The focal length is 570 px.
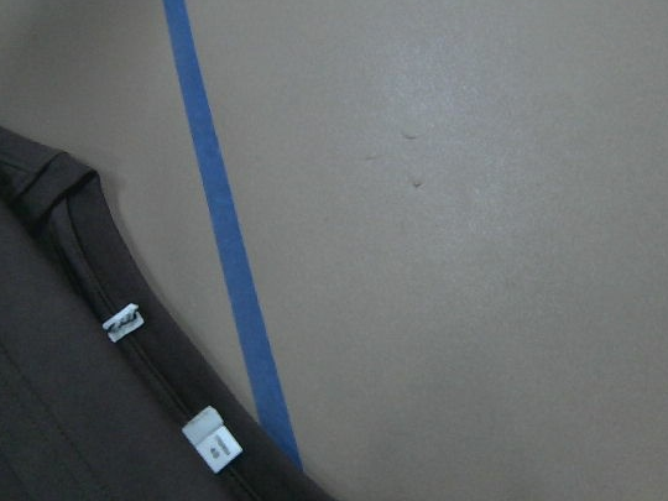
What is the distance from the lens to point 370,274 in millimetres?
206

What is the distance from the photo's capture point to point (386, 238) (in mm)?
211

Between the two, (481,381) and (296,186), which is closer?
(481,381)

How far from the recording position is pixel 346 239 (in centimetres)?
21.3

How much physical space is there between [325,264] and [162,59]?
0.407 feet

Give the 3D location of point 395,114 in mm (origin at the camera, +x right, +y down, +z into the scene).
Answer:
(25, -55, 232)

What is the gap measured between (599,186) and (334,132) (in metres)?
0.10

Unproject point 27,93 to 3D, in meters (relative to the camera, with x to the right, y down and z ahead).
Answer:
(-0.137, -0.070, 0.256)

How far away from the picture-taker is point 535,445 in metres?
0.18

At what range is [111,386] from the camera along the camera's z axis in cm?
19.8

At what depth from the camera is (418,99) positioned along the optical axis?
0.766 ft

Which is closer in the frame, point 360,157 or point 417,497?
point 417,497

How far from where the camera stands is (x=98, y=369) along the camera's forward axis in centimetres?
20.1

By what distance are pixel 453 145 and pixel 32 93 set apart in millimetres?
186

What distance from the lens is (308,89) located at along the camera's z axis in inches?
9.47

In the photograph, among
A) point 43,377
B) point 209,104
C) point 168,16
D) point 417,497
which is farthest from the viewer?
point 168,16

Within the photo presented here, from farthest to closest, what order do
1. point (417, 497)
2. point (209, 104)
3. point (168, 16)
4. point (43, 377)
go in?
point (168, 16), point (209, 104), point (43, 377), point (417, 497)

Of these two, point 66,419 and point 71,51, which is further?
point 71,51

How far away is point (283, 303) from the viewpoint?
8.08 inches

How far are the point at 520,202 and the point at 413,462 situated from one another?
100mm

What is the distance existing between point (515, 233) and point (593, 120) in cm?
5.7

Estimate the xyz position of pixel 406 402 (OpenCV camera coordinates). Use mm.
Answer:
(24, 50, 187)

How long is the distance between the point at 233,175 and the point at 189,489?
0.12 metres
